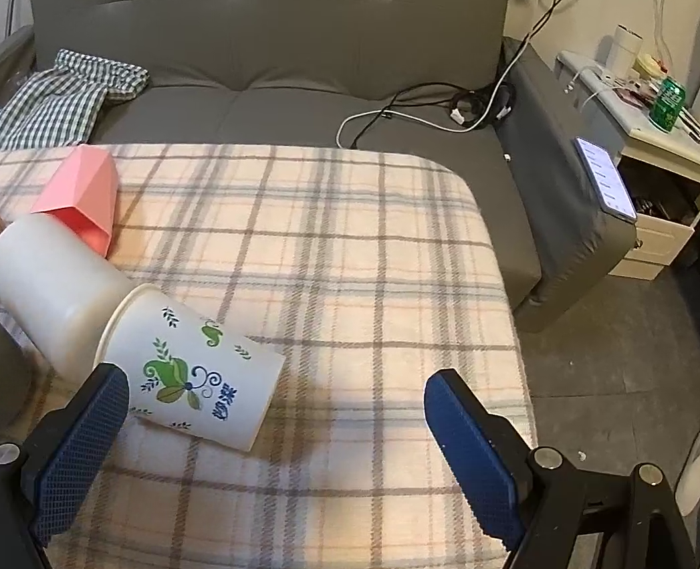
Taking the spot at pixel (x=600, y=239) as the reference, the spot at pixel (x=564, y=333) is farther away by 15.6 inches.
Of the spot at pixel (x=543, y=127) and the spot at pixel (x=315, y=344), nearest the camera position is the spot at pixel (x=315, y=344).
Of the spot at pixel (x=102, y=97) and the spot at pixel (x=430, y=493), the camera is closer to the spot at pixel (x=430, y=493).
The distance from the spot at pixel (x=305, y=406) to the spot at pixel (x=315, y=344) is 1.6 inches.
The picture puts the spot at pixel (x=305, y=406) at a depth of 8.9 inches.
